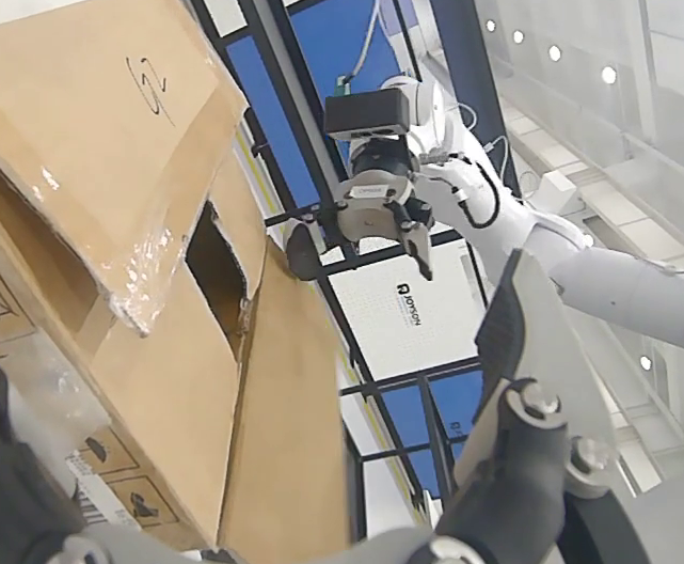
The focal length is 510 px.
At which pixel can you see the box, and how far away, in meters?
(35, 173), 0.156 meters

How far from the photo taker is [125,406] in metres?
0.20

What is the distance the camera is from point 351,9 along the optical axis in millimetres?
2739

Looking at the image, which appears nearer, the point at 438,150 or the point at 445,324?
the point at 438,150

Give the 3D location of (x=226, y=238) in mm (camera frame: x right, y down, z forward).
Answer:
(-84, -31, 366)

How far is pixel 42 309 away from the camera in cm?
16.4

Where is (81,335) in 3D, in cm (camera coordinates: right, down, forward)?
(-9.6, 2.1, 18.0)

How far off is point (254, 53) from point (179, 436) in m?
3.04

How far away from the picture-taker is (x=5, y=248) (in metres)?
0.15

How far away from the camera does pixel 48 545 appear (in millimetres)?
60

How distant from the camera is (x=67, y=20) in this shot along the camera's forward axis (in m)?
0.21

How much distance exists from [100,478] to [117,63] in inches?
7.80

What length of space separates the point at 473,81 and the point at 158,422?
2.954 ft

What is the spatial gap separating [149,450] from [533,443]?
0.17 metres

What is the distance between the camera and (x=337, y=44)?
9.328 feet

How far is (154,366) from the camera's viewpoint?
0.736 feet

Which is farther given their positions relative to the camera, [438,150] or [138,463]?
[438,150]

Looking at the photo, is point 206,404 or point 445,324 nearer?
point 206,404
